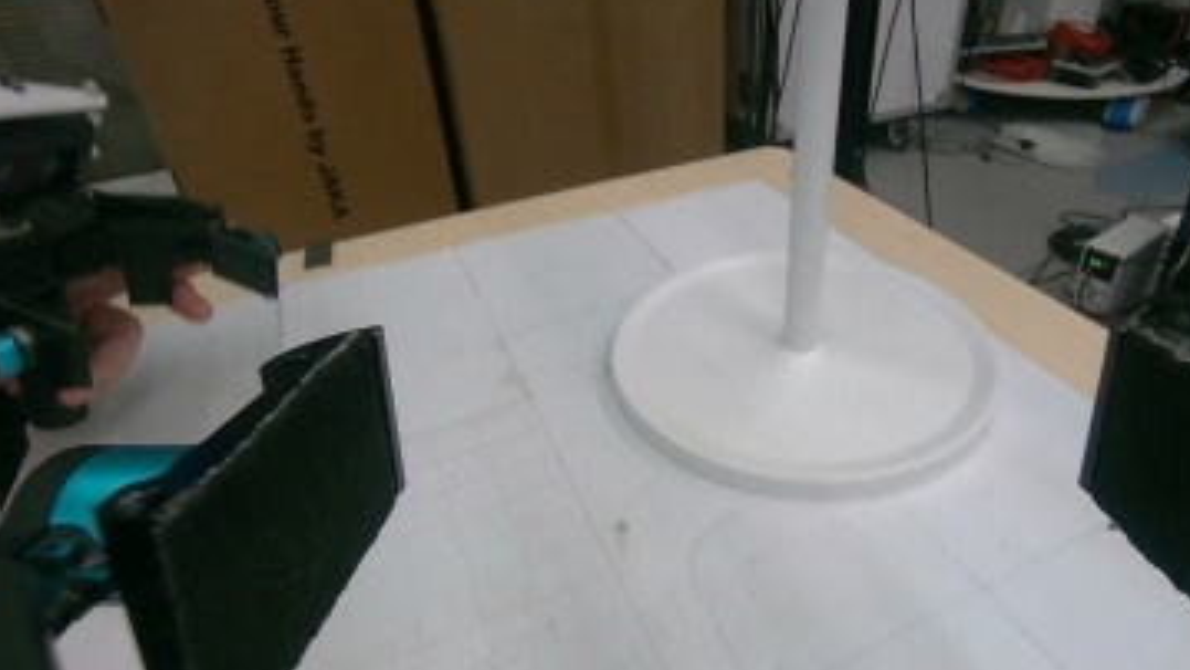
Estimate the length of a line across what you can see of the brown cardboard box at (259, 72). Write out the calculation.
True size ≈ 61.3 cm
Endpoints: (140, 96), (423, 41)
Size in the image = √((423 - 140)² + (96 - 41)²) = 288 px
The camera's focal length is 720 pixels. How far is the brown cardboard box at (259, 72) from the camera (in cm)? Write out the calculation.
Distance = focal length × true size / size in the image = 720 × 61.3 / 288 = 153.2 cm
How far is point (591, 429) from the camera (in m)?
0.37
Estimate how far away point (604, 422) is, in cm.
37.1
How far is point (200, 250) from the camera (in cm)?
35.1
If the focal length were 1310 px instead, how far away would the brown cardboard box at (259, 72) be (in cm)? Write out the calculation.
Distance = focal length × true size / size in the image = 1310 × 61.3 / 288 = 278.8 cm
